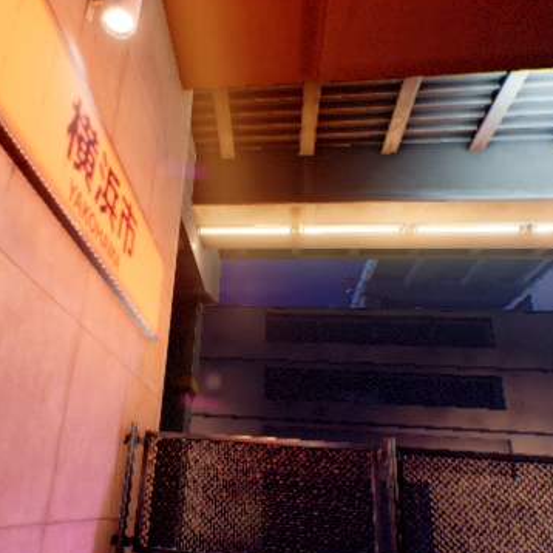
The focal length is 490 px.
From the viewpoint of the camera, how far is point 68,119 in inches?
133

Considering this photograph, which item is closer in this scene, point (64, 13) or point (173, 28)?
point (64, 13)

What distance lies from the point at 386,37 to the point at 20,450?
699cm

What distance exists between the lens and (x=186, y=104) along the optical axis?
835 centimetres

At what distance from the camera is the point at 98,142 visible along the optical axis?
13.0ft

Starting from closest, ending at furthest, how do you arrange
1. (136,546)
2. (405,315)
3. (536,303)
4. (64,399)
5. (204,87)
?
(64,399)
(136,546)
(204,87)
(405,315)
(536,303)

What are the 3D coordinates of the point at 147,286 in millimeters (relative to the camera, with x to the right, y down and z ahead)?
(-1511, 121, 5530)

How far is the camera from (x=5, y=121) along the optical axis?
254 centimetres

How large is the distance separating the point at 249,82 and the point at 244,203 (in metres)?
3.41

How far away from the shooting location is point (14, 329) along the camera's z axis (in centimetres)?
277

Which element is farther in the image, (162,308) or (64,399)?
(162,308)

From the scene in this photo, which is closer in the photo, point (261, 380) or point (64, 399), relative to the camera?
point (64, 399)

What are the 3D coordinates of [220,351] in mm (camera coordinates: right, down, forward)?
(-3154, 4035, 26059)

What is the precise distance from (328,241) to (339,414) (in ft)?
47.6

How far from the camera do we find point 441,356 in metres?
26.2

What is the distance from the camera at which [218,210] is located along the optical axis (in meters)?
11.3

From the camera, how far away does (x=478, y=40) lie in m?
7.51

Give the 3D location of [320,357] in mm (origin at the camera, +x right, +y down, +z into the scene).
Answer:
(2051, 4234, 26015)

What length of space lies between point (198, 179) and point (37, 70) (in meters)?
8.46

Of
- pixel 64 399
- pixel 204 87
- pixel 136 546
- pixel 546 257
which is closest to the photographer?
pixel 64 399

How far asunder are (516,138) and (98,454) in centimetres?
1090

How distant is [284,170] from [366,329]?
58.5ft

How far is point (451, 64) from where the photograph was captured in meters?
7.85
